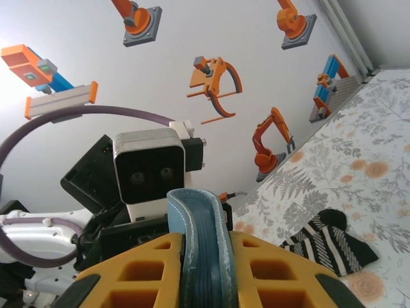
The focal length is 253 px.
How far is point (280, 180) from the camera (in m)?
0.661
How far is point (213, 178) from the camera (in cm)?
76.3
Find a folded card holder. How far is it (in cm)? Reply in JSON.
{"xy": [196, 205], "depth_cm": 10.5}
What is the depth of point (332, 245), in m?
0.423
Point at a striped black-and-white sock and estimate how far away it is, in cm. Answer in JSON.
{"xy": [327, 247], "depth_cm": 42.8}
